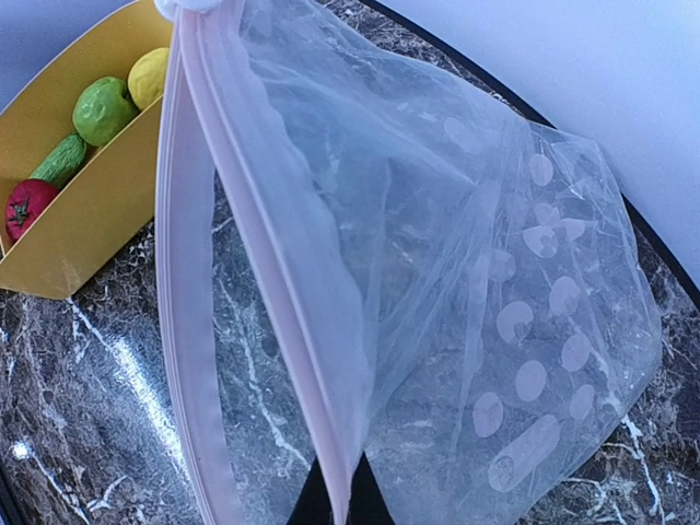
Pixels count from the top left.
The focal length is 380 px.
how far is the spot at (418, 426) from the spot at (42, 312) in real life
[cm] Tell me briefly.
Between the spot at (42, 312) and the spot at (418, 426), the distance is 39.7 centimeters.
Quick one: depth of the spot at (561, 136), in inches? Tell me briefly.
Seen from the camera, the spot at (561, 136) lies at a depth of 12.4 inches.
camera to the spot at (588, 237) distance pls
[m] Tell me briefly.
The spot at (588, 237) has a depth from the camera of 0.284 meters.
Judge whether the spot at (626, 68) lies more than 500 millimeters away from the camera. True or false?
False
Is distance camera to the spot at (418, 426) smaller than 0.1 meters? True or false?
False
